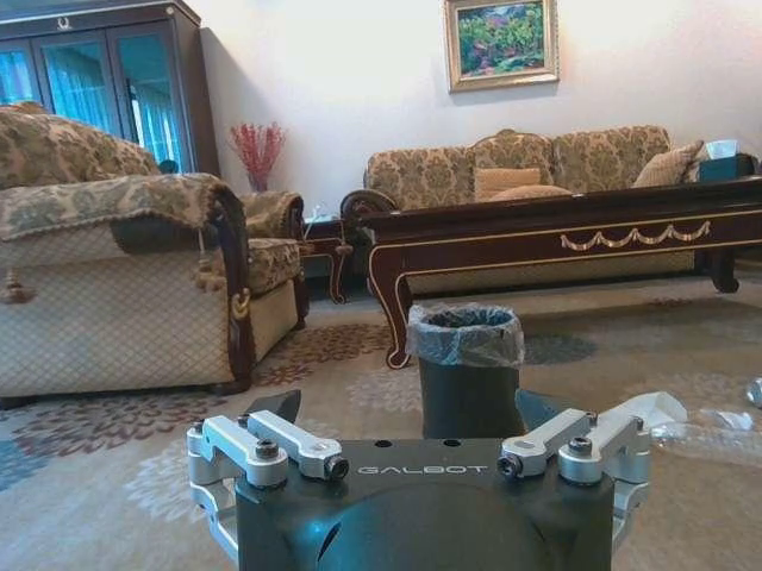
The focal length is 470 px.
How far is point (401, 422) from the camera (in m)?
1.142
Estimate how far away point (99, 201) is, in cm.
122.3
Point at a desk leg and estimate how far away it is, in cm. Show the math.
Location: (385, 268)
Edges: (381, 249), (406, 363)
Apparent span = √((406 - 381)² + (363 - 249)²) = 117 px
Real span ≈ 38.4 cm
Depth = focal length × real span / apparent span = 470 × 38.4 / 117 = 154.3 cm
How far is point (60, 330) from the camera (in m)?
1.408
